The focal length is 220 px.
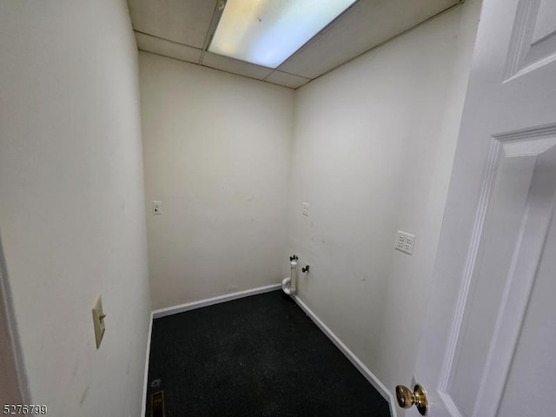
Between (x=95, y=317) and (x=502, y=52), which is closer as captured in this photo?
(x=502, y=52)

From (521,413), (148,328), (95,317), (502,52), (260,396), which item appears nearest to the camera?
(521,413)

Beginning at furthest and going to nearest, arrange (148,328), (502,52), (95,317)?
(148,328), (95,317), (502,52)

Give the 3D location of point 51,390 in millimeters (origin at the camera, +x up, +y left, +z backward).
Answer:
(-305, 380, -363)

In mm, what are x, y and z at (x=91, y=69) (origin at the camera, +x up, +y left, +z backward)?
(418, 562, -652)

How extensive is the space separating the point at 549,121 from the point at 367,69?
1490 mm

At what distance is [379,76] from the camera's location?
1.49m

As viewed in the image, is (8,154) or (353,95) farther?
(353,95)

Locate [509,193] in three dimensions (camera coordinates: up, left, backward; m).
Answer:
(0.03, -0.46, -0.43)

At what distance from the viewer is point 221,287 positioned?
8.08 ft

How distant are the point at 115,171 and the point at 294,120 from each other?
6.28 ft

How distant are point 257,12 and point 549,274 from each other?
1672mm

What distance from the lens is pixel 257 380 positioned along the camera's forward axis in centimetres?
160

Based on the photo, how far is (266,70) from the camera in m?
1.98

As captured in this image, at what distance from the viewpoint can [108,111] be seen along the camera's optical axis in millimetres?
830

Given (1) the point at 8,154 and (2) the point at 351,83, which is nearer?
(1) the point at 8,154

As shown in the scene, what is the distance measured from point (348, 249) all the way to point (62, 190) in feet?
5.67

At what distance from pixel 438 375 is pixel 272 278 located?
2265 mm

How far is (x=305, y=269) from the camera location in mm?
2324

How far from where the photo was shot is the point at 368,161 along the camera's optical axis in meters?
1.58

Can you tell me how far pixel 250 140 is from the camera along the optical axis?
2.27 metres

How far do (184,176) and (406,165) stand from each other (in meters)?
1.84

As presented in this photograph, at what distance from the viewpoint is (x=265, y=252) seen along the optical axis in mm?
2629
